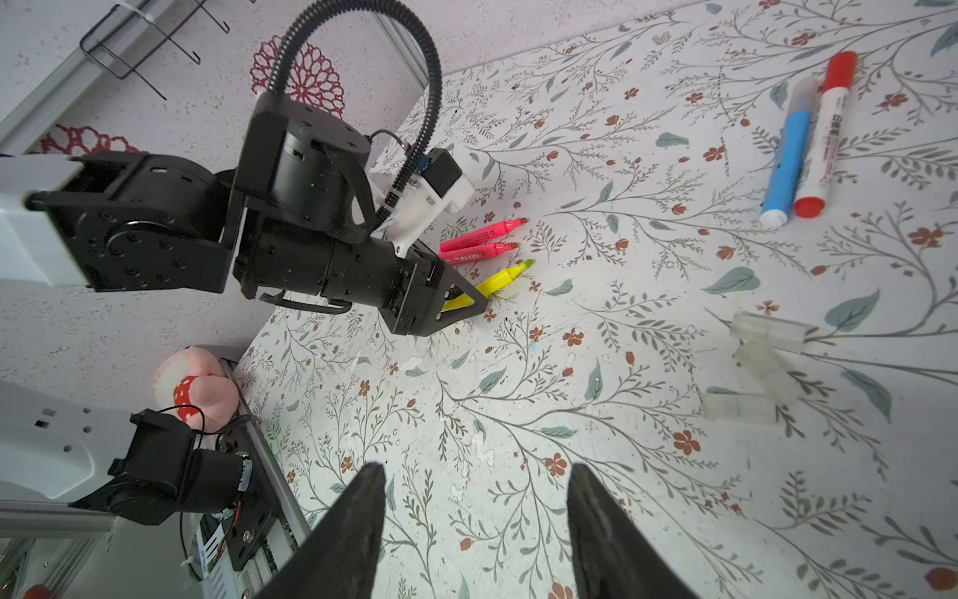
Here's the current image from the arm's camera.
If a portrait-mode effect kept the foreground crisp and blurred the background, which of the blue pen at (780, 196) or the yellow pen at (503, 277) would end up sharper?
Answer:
the blue pen
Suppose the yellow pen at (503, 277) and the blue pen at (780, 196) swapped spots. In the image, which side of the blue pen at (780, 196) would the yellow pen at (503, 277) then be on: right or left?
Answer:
right
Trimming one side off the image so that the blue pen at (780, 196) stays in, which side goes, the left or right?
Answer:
left
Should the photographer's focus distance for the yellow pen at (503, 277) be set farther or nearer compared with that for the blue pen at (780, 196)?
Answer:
farther
